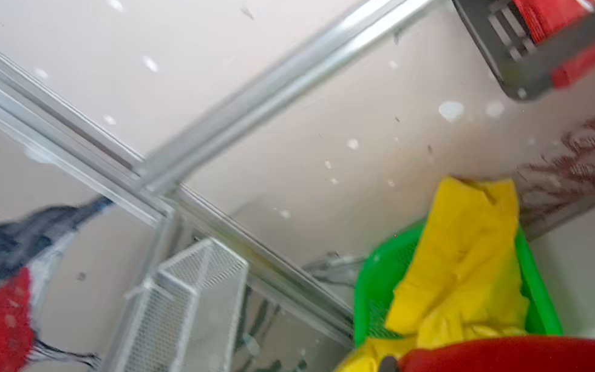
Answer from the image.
When you look at this picture and think about how far things are from the camera, which would you say is nearer, the spot at (340, 39) or the spot at (401, 89)? -> The spot at (340, 39).
Work out how far the spot at (340, 39) is from the spot at (72, 361). Measure in meters. Round it. -> 0.37 metres.
need distance the spot at (571, 230) to the spot at (401, 89)
Measure in meters. Round it. -> 0.33 metres.
Which of the spot at (72, 361) and the spot at (91, 210) is at the front, depth-wise? -> The spot at (72, 361).
